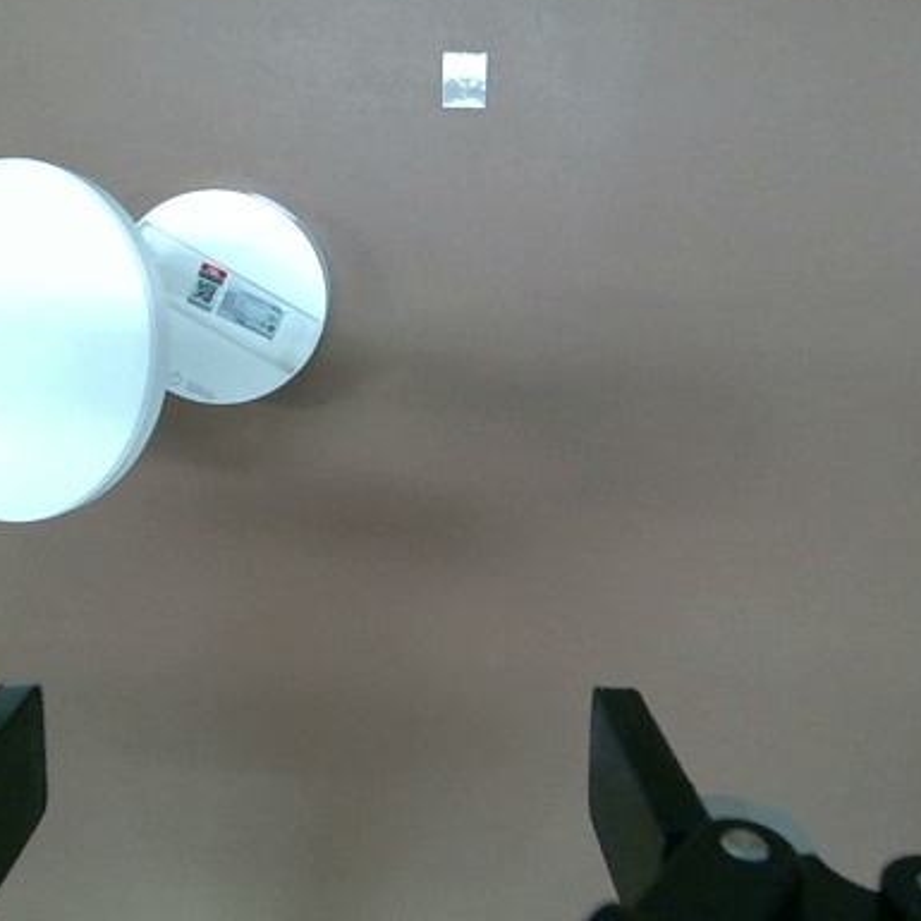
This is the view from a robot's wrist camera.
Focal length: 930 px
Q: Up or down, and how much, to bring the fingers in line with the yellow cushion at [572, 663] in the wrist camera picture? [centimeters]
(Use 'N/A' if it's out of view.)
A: N/A
